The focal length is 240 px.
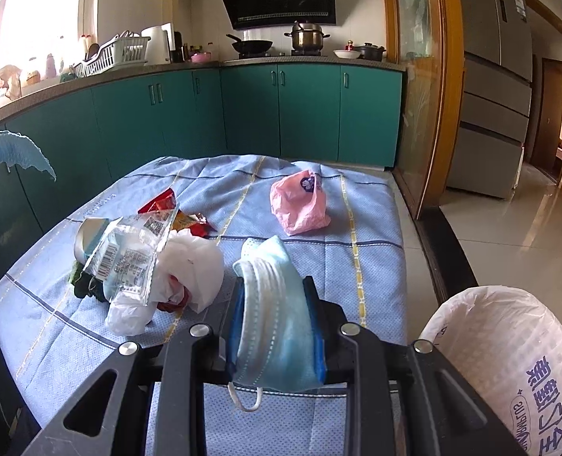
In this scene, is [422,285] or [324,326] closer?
[324,326]

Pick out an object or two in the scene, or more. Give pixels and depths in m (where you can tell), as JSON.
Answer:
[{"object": "face mask", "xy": [271, 306], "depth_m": 0.092}, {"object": "white trash bag", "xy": [497, 346]}]

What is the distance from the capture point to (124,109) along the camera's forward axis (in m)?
0.76

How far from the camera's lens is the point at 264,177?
16.30 inches

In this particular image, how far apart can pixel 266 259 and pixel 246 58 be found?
6.314 feet

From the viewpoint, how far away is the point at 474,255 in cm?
92.5

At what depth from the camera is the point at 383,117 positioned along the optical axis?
1.43m

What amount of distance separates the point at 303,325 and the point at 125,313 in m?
0.14

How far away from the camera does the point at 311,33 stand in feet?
4.42

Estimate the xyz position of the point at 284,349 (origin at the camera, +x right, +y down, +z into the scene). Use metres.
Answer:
(0.001, 0.045, 0.083)

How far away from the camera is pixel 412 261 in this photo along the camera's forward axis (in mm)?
925

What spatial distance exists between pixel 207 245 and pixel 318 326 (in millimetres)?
139

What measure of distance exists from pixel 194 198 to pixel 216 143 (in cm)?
142.7

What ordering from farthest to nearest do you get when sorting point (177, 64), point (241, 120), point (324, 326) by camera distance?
point (241, 120) → point (177, 64) → point (324, 326)

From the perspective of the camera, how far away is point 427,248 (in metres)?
0.96

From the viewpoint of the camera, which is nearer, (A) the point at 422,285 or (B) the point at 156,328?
(B) the point at 156,328

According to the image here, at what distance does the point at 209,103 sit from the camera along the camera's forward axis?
1.42 metres

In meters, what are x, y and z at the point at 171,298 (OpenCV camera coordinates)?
(-0.083, 0.054, 0.167)
